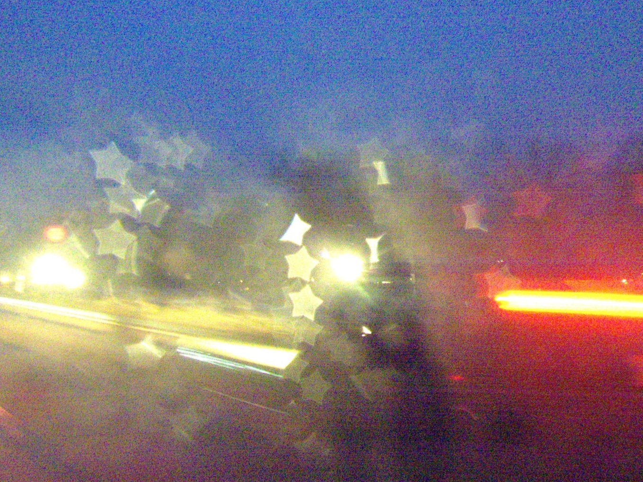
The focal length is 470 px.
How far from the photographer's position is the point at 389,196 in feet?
217

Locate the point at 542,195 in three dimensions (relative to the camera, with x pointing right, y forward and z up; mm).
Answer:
(24455, 51585, 4873)

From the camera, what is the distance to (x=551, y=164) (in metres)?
55.2

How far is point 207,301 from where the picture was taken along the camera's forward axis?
17384mm

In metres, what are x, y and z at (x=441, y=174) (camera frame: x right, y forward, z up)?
(15.43, 60.40, 8.27)

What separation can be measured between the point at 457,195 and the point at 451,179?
749 centimetres

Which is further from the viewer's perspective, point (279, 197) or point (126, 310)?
point (279, 197)

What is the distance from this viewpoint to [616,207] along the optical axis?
48.5m

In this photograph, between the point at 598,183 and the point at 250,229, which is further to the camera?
the point at 250,229

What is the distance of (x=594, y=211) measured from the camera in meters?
51.2

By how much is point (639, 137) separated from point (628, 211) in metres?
14.9

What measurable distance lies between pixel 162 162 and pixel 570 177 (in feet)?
189

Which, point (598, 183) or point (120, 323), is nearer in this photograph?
point (120, 323)

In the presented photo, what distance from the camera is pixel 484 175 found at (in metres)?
57.2

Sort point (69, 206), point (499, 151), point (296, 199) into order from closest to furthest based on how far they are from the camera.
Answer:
point (69, 206), point (499, 151), point (296, 199)

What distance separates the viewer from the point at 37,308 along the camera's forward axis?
50.7 ft

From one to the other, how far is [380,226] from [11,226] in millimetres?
61408

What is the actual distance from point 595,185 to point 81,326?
57164mm

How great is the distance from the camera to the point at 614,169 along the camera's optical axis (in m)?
54.9

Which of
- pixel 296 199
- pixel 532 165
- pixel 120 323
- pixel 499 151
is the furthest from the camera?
pixel 296 199

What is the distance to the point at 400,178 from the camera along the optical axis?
62453 mm

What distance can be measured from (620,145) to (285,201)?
42.1 meters

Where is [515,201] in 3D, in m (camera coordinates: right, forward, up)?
(22.19, 53.35, 4.35)
